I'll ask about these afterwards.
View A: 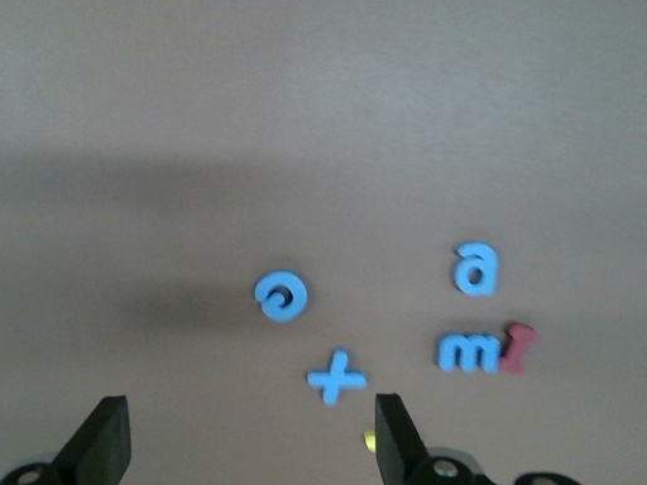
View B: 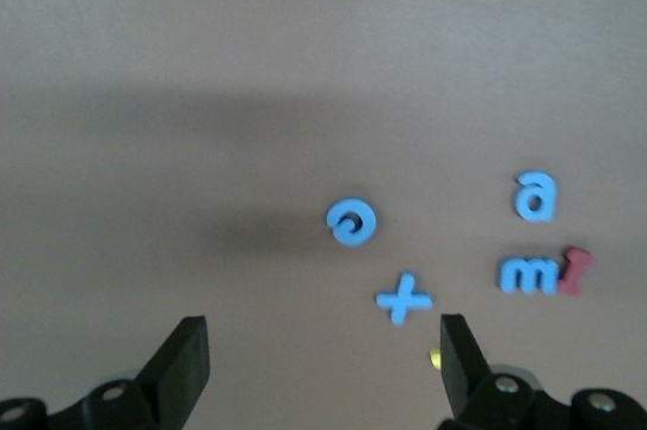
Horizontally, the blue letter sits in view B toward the right.
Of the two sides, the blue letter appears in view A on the right.
